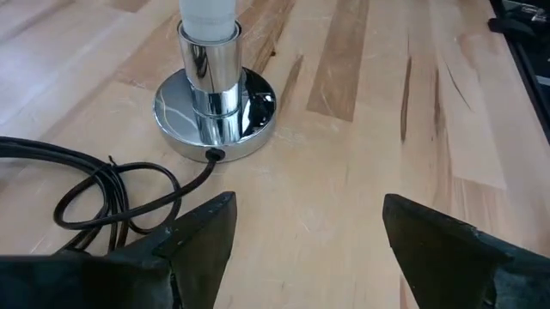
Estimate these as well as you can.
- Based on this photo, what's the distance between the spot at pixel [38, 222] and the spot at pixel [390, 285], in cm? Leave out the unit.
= 23.4
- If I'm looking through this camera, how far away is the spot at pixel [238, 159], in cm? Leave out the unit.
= 23.0
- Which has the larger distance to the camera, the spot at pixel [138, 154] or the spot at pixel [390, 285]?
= spot at pixel [138, 154]
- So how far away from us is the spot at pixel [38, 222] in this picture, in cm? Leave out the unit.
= 17.7
